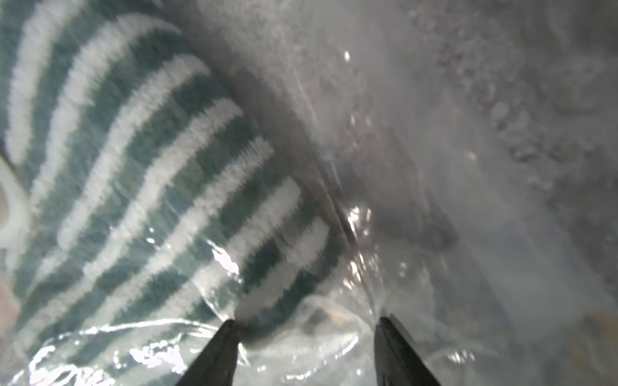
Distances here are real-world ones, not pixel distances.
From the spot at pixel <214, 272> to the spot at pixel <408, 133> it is 6.8 centimeters.
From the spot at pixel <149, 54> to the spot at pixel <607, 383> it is 15.0 centimeters.
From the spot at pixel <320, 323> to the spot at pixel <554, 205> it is 7.6 centimeters.
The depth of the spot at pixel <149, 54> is 6.1 centimeters.
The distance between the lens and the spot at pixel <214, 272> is 7.6 centimeters.
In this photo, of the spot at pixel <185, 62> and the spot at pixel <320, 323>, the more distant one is the spot at pixel <320, 323>.
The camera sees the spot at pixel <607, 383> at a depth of 7.4 centimeters.
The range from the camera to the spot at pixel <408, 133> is 7.4 centimeters.
